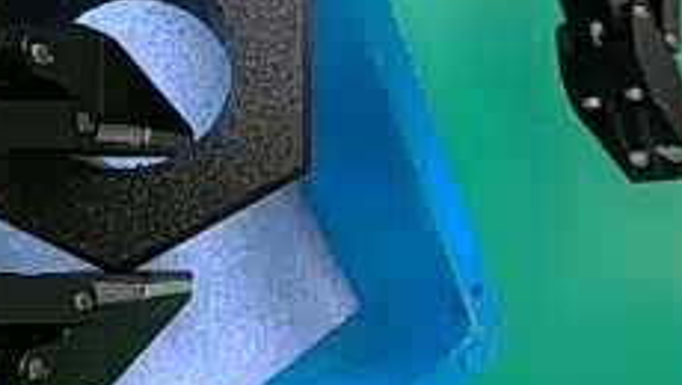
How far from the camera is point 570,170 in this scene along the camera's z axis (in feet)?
1.629

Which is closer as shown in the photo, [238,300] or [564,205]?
[238,300]

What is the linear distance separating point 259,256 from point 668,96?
0.741ft

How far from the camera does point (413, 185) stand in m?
0.288

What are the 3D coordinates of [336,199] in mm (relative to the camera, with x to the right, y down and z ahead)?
(-1, 4, 336)

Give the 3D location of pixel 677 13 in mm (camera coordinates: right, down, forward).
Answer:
(91, -49, 162)

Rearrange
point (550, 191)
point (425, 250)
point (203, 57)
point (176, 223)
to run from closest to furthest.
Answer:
point (176, 223) → point (425, 250) → point (203, 57) → point (550, 191)

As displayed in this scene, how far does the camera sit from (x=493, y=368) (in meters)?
0.447

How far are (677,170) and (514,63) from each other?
0.988 feet

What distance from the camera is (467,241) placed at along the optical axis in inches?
11.80

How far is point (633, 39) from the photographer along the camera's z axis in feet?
0.505

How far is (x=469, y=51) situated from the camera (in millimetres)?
435

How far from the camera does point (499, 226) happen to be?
451mm

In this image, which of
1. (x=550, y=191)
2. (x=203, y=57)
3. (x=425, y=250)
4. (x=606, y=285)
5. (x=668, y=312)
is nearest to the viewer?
(x=425, y=250)

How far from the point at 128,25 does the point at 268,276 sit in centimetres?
13.5

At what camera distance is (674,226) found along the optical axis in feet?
1.936

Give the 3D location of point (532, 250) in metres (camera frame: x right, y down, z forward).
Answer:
(0.145, 0.044, 0.470)

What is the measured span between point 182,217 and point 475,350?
19.2cm

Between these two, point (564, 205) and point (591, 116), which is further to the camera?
point (564, 205)

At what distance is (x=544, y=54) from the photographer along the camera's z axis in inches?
18.81

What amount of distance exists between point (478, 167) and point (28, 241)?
275 mm

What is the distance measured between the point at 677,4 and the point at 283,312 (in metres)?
0.245

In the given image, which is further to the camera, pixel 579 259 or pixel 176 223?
pixel 579 259
